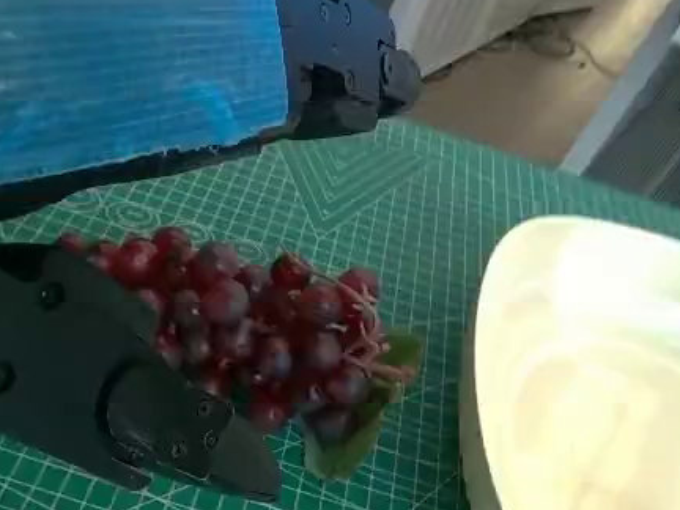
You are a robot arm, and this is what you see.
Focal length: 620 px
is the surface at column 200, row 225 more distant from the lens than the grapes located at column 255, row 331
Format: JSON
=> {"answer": true}
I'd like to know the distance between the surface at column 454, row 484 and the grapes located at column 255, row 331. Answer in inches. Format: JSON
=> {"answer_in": 4.3}
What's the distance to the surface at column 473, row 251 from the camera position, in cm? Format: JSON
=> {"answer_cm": 38.3}
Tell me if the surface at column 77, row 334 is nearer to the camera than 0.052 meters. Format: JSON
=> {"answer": false}
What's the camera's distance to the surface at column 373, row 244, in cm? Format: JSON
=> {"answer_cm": 36.0}
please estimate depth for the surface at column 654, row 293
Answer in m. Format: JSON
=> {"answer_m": 0.362}
